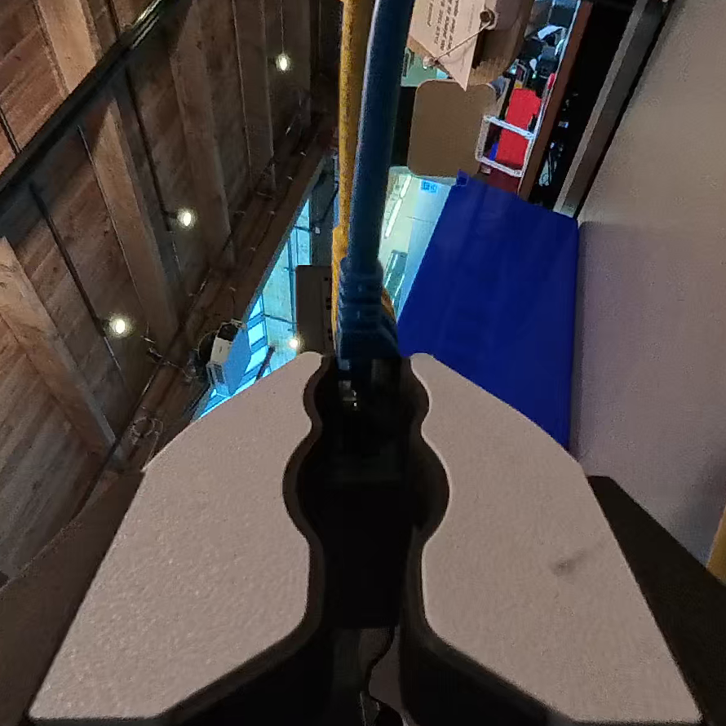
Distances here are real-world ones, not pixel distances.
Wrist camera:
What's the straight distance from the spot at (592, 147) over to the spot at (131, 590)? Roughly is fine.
62 cm

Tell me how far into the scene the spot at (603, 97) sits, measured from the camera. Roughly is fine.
61 cm

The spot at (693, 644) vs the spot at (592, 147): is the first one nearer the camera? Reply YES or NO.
YES

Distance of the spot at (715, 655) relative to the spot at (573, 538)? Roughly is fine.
2 cm

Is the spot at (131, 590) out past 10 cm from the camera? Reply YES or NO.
NO

